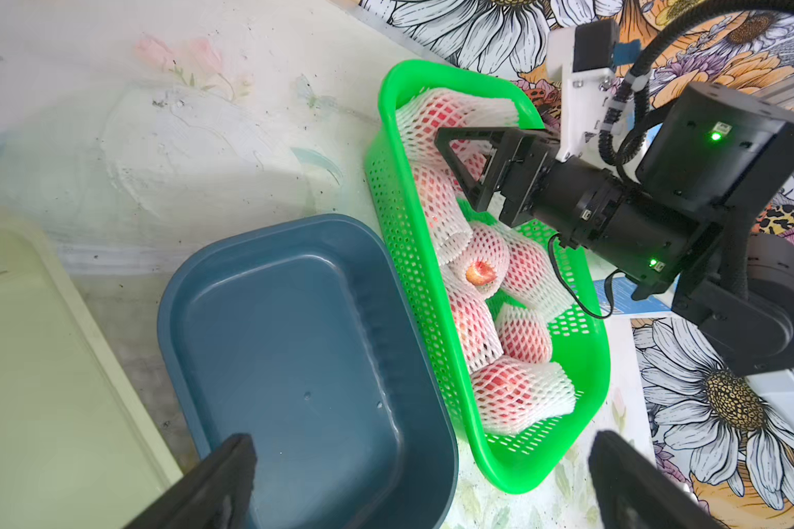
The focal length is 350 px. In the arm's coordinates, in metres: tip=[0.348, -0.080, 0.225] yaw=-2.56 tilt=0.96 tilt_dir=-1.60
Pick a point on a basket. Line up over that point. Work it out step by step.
Basket: pixel (515, 459)
Spot straight below the gripper: (241, 393)
Gap right in the picture ≈ 0.209 m
Gap up in the picture ≈ -0.059 m
Picture right, in the arm's axes = (cos(yaw), sin(yaw)) = (cos(-2.56), sin(-2.56)) = (-0.836, -0.549)
Picture up, in the arm's axes = (-sin(yaw), cos(yaw)) = (0.549, -0.836)
Move = gap right * picture right + gap up * picture up = 0.209 * (-0.836, -0.549) + (-0.059) * (0.549, -0.836) = (-0.207, -0.065) m
Target = tip + move = (0.348, -0.080) + (-0.207, -0.065) = (0.141, -0.145) m
Distance to move = sqrt((-0.207)^2 + (-0.065)^2) = 0.217 m
Lined up to begin with (within 0.02 m)? 0.217 >= 0.02, so no
